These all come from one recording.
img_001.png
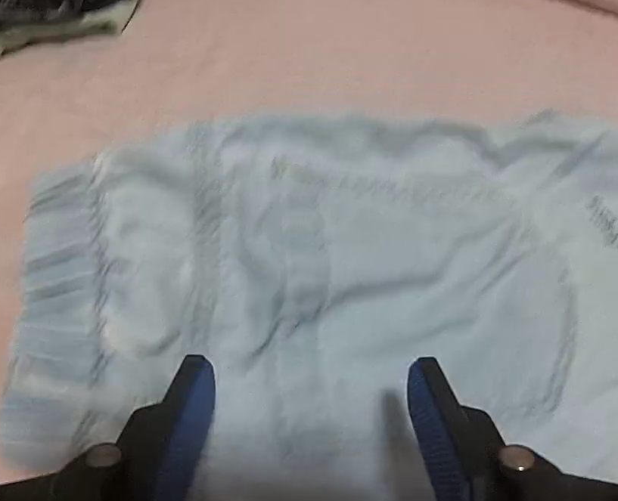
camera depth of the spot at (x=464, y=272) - 16 centimeters
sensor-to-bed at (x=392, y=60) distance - 29 centimeters
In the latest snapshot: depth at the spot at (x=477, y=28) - 36 centimeters
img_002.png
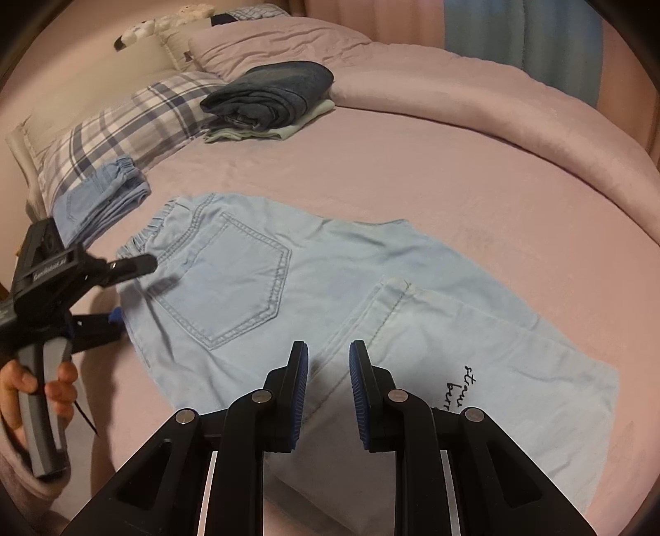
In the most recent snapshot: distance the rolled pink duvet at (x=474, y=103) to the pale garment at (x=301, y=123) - 32 centimeters
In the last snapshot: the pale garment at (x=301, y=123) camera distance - 40 centimeters
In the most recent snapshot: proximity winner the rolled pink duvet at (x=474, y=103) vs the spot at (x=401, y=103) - the rolled pink duvet at (x=474, y=103)
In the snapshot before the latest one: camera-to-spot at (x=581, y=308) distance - 16 centimeters
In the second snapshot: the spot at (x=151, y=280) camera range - 19 centimeters
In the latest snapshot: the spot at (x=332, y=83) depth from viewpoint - 44 centimeters
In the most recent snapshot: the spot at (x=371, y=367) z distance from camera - 10 centimeters
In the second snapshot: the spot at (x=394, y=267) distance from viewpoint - 18 centimeters
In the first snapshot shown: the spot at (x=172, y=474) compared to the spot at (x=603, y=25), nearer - the spot at (x=172, y=474)
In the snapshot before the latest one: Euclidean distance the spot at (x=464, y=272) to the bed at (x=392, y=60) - 19 centimeters
